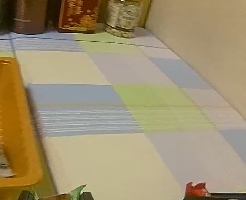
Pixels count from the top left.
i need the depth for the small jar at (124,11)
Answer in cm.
The depth is 79.0 cm.
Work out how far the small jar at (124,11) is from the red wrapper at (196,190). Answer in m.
My estimate is 0.665 m.
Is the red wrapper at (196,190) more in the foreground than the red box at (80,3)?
yes
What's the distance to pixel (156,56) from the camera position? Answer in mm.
It's roughly 778 mm from the lens.
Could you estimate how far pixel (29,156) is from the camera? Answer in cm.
About 27.4 cm.
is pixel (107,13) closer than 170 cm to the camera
yes
